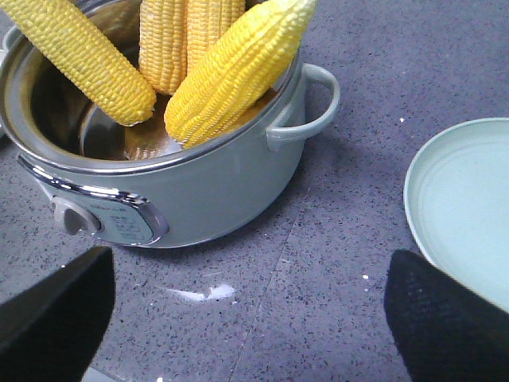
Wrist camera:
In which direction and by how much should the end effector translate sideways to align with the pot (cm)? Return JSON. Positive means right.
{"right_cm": -4.3}
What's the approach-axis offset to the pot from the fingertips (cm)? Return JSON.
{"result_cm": 14.5}
